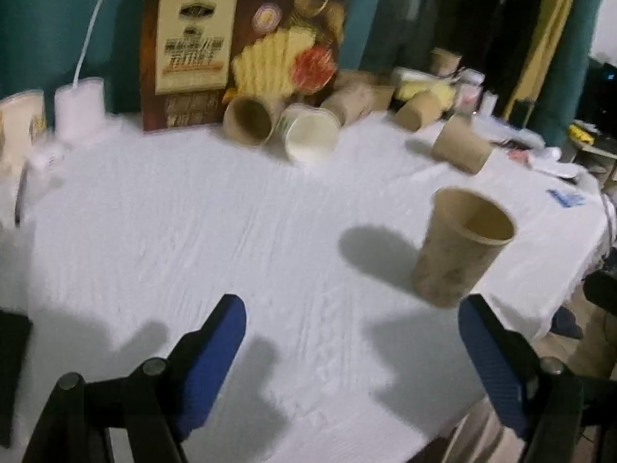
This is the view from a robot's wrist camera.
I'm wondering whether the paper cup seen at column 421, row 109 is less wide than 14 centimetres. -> yep
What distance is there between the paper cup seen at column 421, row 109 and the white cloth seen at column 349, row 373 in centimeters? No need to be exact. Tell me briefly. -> Approximately 50 centimetres.
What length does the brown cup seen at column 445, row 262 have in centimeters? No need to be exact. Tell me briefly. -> close to 10 centimetres
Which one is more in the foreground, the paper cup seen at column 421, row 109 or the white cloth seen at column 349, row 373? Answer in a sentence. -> I'd say the white cloth.
